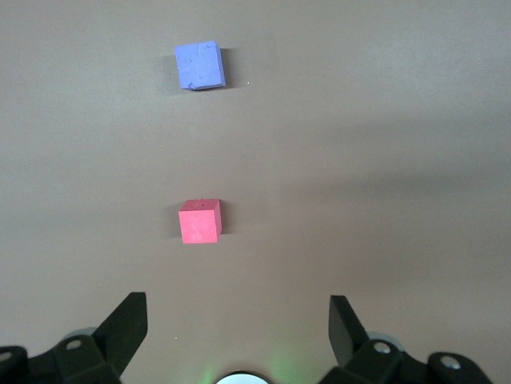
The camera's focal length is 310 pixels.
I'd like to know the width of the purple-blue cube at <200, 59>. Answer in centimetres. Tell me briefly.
Around 6.3 cm, I'd say.
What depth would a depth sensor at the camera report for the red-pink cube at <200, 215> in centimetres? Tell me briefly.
Close to 51.5 cm.
